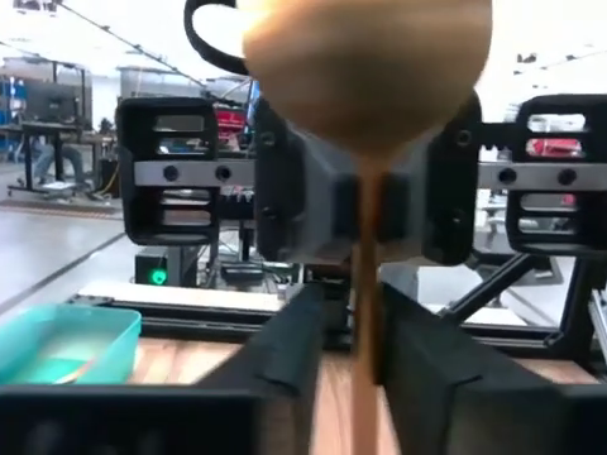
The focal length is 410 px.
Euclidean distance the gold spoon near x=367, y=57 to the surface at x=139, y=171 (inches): 4.6
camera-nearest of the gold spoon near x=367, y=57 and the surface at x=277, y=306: gold spoon near x=367, y=57
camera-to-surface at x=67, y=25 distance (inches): 171.6
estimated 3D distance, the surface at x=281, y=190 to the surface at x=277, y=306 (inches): 20.9
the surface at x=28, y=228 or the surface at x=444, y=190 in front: surface at x=444, y=190
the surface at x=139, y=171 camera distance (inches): 6.2
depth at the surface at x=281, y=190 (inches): 5.4
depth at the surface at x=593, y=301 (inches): 21.9
